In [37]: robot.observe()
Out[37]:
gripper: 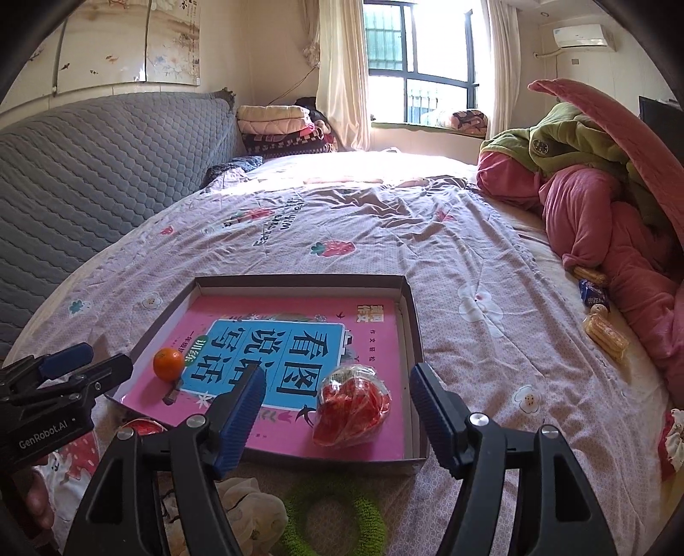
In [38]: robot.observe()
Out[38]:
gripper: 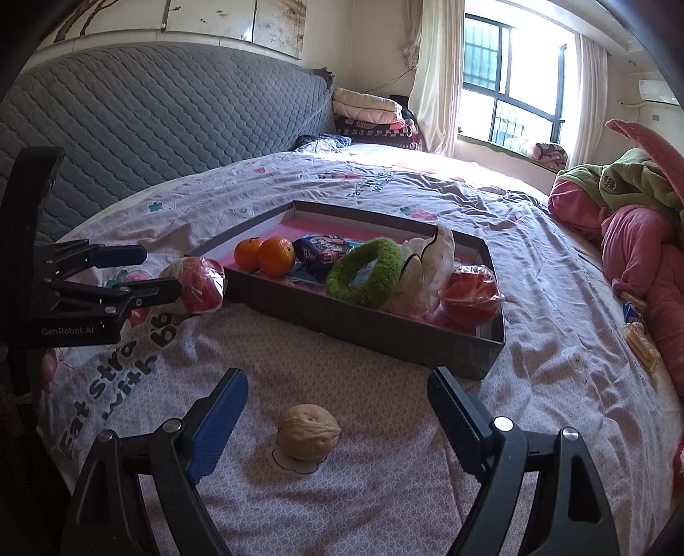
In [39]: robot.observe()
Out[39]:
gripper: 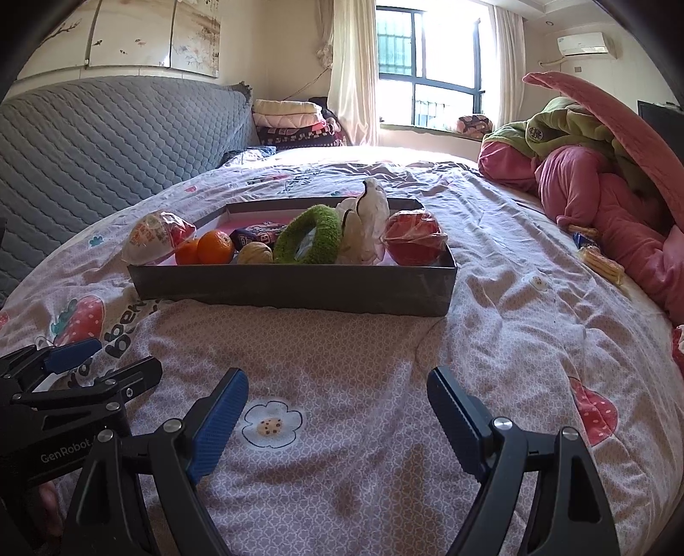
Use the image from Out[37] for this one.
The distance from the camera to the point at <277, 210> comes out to 60.0 centimetres.
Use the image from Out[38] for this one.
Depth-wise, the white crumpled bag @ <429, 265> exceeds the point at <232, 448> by 6.6 centimetres.
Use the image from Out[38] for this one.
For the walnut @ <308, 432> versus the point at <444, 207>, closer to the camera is the walnut @ <308, 432>.
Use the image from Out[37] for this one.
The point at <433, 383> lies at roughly 9.5 centimetres from the camera.
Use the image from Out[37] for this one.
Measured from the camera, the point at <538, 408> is 18.0 centimetres away.
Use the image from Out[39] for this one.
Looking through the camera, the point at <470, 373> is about 13.3 centimetres away.
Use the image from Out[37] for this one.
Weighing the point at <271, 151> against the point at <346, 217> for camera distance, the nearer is the point at <346, 217>.
